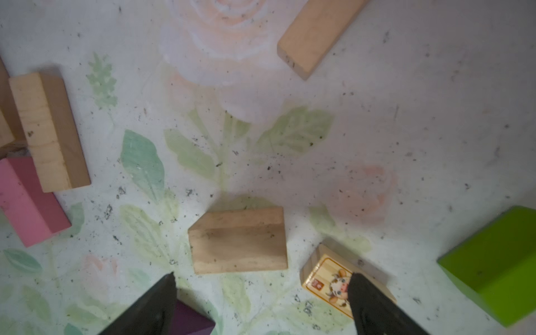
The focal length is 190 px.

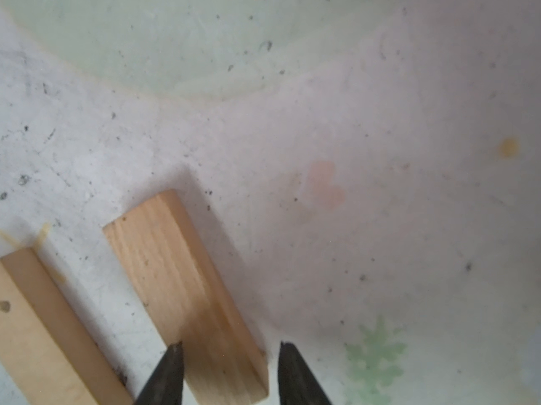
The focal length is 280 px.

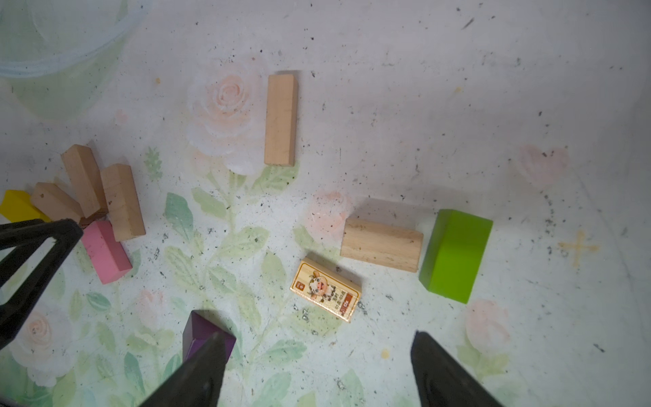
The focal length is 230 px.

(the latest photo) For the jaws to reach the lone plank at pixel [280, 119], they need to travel 3.2 cm left, 6.7 cm up and 15.9 cm forward.
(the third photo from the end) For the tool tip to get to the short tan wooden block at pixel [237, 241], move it 1.4 cm left, 0.2 cm up and 2.6 cm forward.
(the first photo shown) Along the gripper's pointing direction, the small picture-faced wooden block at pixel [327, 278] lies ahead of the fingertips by 2.4 cm.
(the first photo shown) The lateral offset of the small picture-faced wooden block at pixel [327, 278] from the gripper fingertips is 4.6 cm right.
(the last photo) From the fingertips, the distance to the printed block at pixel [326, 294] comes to 10.9 cm.
